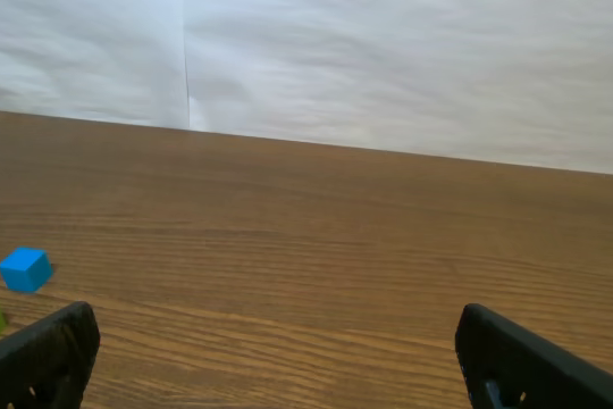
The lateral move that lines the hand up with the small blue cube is 0.218 metres left.
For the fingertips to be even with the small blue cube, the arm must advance 0.174 metres.
